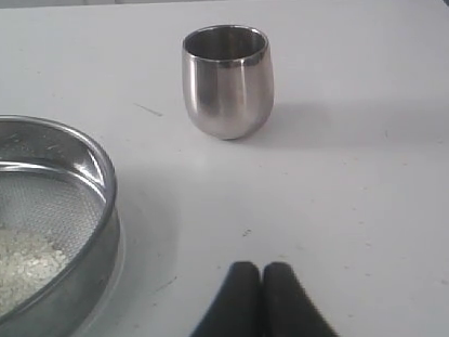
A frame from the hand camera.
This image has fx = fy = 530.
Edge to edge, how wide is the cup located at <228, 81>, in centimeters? 7.1 centimeters
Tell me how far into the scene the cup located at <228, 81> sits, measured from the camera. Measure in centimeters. 39.7 centimeters
